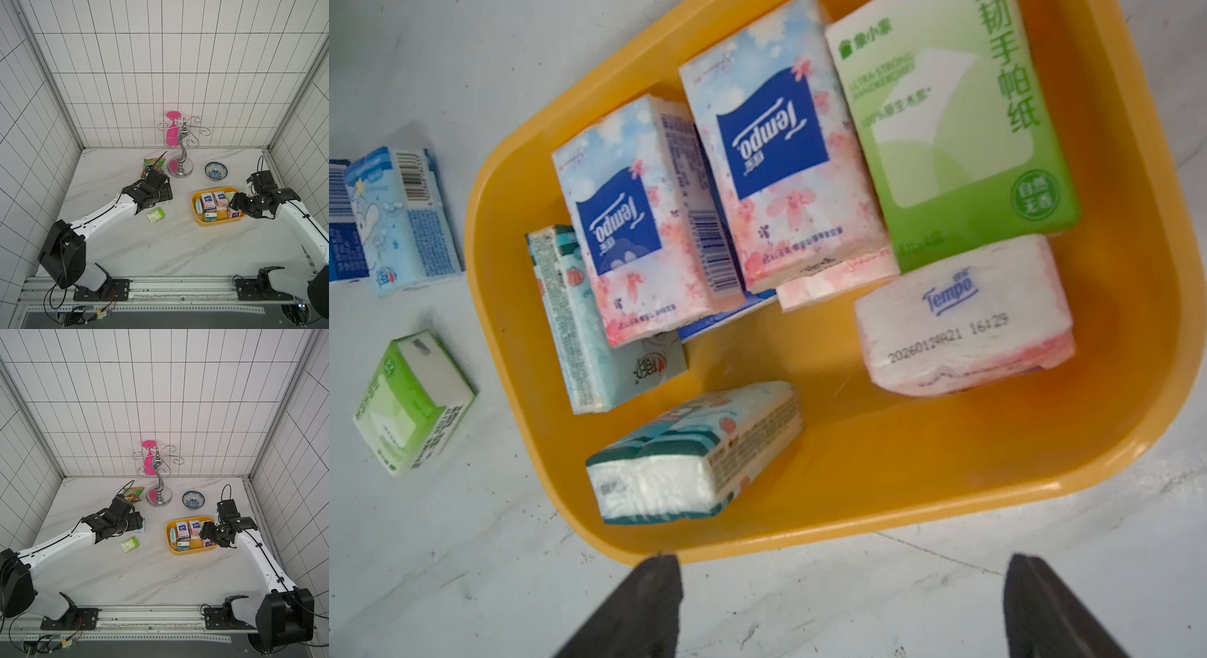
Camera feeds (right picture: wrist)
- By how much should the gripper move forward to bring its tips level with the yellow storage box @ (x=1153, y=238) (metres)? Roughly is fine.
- 0.06 m in the pointing direction.
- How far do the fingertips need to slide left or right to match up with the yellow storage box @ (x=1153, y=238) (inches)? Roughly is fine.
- About 3 in right.
